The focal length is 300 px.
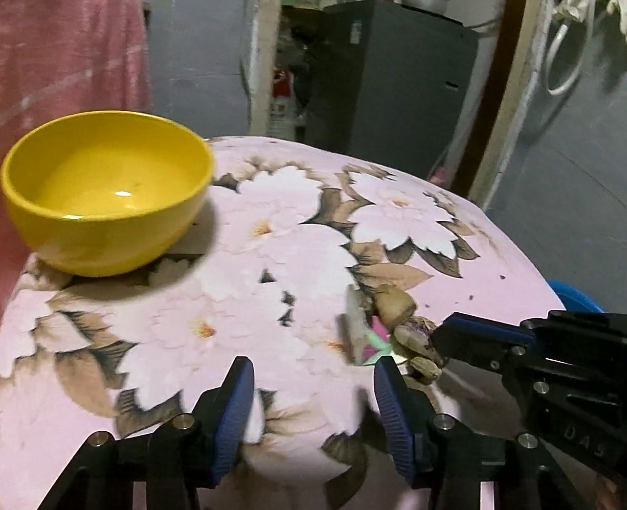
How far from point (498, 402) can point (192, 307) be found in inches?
7.46

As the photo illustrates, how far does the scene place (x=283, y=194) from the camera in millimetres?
233

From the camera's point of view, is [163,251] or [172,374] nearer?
[172,374]

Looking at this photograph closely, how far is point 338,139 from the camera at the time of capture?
1124 mm

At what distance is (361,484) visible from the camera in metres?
0.095

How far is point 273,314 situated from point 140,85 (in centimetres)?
41.7

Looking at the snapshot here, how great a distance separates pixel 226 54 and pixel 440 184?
3.244 ft

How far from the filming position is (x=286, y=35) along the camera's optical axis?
119.9cm

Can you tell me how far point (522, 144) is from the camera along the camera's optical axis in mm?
734

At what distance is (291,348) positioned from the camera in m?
0.150

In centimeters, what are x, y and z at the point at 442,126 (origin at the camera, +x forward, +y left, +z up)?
(107.2, -52.4, 53.7)

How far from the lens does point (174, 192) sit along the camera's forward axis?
200mm

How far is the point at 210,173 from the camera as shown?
0.539 ft

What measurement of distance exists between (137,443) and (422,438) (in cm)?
8.1

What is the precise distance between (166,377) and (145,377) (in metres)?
0.010

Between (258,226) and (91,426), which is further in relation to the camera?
(258,226)

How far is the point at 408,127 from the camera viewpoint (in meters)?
1.046

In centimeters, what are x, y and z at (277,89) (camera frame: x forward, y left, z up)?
(132.1, 17.5, 82.2)

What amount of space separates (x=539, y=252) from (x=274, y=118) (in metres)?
1.303

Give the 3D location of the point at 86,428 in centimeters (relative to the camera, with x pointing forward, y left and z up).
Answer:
(8.2, 9.5, -6.9)

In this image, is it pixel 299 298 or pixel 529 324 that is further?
pixel 299 298

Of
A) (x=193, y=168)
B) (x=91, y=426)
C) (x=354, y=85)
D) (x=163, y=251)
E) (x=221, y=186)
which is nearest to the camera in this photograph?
(x=91, y=426)

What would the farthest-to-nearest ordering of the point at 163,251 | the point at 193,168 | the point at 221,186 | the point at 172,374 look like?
the point at 221,186 > the point at 193,168 > the point at 163,251 > the point at 172,374
